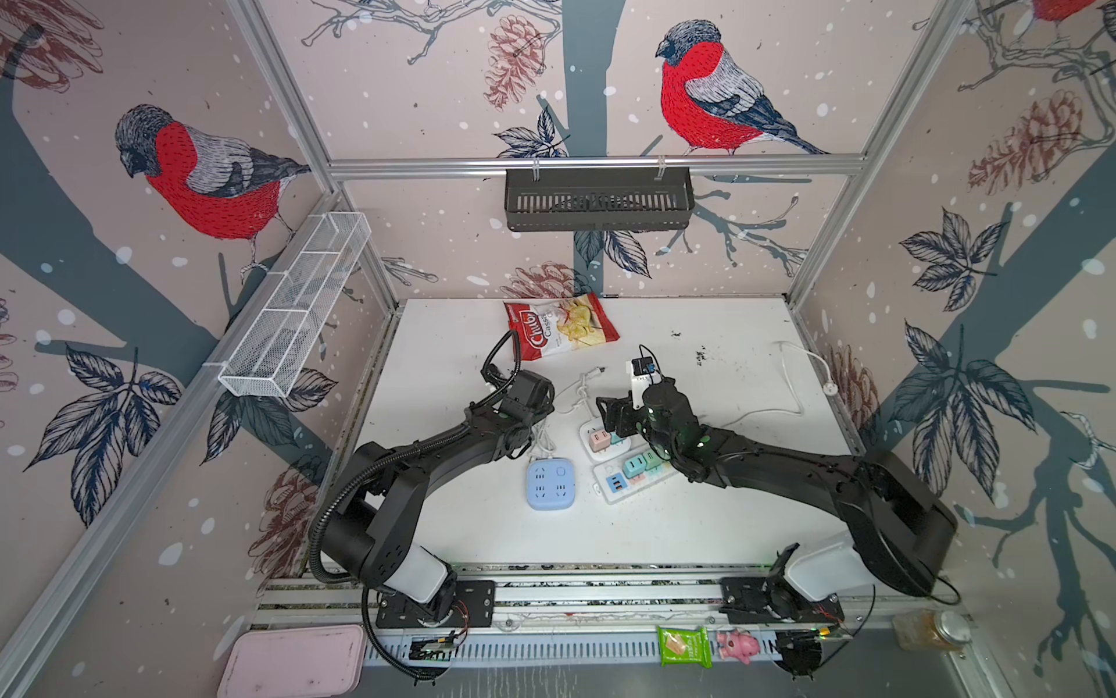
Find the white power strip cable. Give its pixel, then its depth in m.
(830, 388), 1.017 m
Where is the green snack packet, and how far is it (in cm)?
(676, 647), 69.5 cm
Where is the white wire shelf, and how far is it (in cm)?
(331, 248), 92.0 cm
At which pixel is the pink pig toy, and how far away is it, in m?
(744, 645), 0.685 m
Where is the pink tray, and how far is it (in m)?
(328, 652), 0.688 m
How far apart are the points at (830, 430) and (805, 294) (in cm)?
42.4
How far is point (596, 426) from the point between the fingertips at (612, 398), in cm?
11.1
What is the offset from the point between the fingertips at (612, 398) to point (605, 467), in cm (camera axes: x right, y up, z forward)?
-1.2, -14.7, 1.7
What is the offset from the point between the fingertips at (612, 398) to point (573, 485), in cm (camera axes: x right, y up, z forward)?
-8.0, -18.1, 0.3
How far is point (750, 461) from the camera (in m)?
0.576
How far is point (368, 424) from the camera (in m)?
0.990
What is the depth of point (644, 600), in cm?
76.4
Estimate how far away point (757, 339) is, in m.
1.134
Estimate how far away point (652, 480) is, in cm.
86.7
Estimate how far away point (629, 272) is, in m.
1.220
